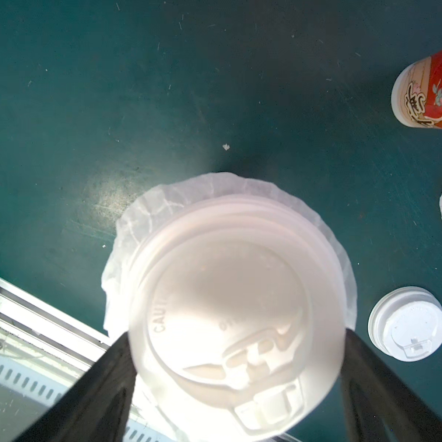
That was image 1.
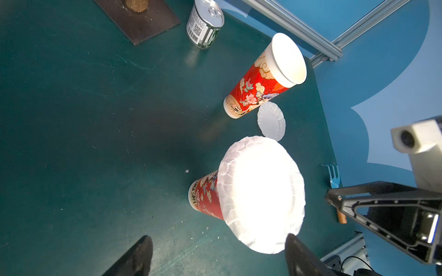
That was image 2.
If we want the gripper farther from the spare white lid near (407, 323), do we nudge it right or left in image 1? left
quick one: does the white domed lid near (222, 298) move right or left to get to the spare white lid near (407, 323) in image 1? right
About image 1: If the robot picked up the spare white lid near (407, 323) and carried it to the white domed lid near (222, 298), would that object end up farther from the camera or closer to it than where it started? closer
